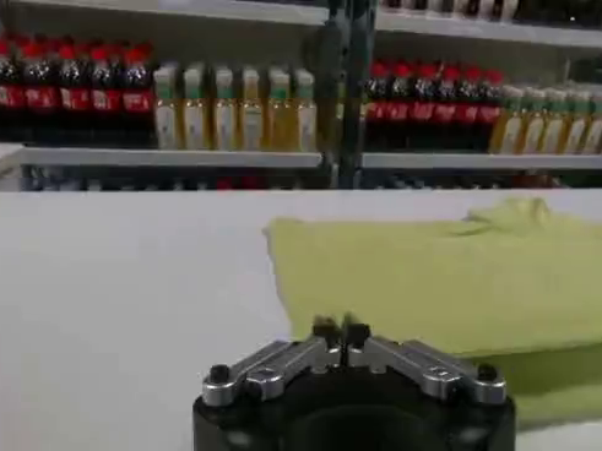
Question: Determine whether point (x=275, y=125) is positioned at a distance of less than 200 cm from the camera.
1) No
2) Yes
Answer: 2) Yes

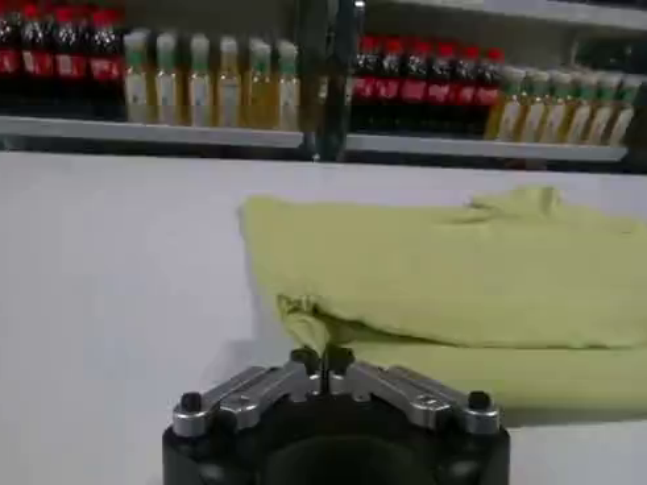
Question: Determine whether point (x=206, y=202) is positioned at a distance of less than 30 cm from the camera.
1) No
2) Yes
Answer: 1) No

